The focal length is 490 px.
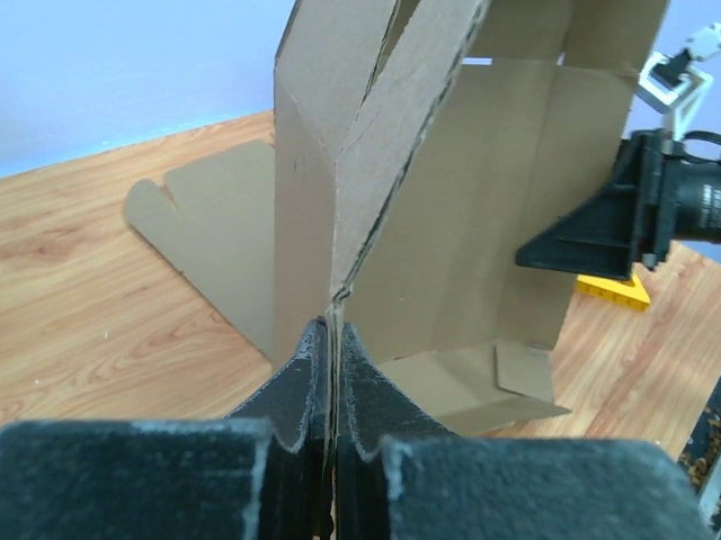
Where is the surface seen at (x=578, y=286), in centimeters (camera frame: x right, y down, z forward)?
(25.5, 1.9, 58.3)

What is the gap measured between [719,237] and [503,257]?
0.481 feet

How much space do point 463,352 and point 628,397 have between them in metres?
0.169

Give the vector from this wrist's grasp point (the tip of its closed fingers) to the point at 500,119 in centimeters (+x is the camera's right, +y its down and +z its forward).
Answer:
(10.8, -12.5, 20.1)

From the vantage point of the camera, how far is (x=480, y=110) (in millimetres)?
341

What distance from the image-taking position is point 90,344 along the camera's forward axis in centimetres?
40.9

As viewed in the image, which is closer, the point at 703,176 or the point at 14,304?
the point at 703,176

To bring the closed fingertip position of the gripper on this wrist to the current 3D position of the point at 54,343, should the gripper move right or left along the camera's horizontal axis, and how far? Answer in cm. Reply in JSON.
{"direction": "left", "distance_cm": 25.5}

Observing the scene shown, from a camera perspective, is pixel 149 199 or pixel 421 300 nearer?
pixel 421 300

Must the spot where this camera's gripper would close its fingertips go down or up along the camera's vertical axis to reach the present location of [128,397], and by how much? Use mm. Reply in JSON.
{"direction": "down", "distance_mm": 84}

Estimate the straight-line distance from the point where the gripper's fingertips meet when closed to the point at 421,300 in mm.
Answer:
269

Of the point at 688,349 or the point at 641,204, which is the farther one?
the point at 688,349

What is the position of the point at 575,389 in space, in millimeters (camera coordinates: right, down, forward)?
(203, 114, 470)

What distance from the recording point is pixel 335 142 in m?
0.166

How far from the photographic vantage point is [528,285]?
428mm

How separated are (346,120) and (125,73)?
1.880 ft

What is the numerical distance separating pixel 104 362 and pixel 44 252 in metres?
0.164

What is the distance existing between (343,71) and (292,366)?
0.367 feet

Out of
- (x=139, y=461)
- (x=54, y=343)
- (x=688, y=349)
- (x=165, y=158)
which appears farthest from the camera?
(x=165, y=158)

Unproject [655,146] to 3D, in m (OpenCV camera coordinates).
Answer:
(0.191, -0.080, 0.325)

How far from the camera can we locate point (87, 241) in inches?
19.75

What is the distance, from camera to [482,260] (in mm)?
409

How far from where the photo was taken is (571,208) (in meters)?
0.385

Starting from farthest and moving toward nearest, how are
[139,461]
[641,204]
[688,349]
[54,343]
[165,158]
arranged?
[165,158] → [688,349] → [54,343] → [641,204] → [139,461]

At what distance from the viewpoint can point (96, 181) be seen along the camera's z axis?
22.81 inches

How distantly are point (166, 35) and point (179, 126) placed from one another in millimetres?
128

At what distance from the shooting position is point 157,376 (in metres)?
0.399
